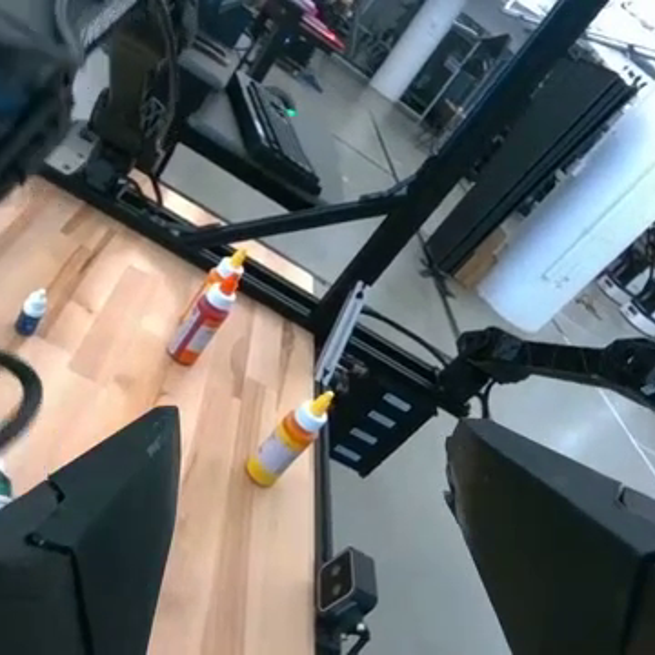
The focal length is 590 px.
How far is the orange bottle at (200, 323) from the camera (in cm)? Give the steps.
True size: about 10.9 cm
Opposite edges: (175, 360), (234, 277)
Size in pixels = sqrt((234 - 175)^2 + (360 - 277)^2) = 102 px
Distance = focal length * true size / size in pixels = 590 * 10.9 / 102 = 63.0 cm
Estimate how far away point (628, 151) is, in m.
3.549
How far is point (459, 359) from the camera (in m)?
0.881
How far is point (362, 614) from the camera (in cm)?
45.9
